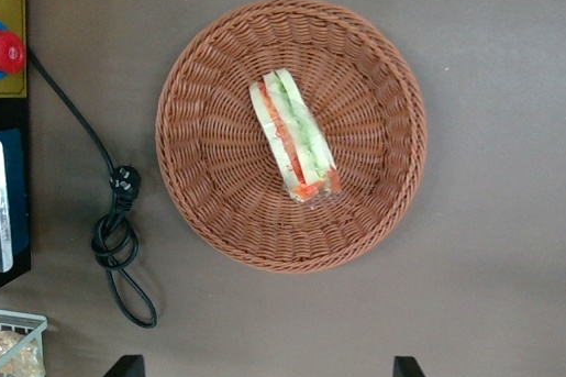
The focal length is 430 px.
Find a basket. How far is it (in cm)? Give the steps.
Position in the image: (200, 210)
Edge pixels: (258, 3), (325, 269)
Span in pixels = √((325 − 258)² + (269 − 3)²) = 274 px
Actual span ≈ 29.1 cm
Distance = focal length × actual span ÷ span in pixels = 430 × 29.1 ÷ 274 = 45.7 cm
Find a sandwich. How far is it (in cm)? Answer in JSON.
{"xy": [296, 139], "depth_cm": 41.5}
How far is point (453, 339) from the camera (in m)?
0.58
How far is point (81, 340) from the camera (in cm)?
61.8
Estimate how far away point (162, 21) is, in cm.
48.2
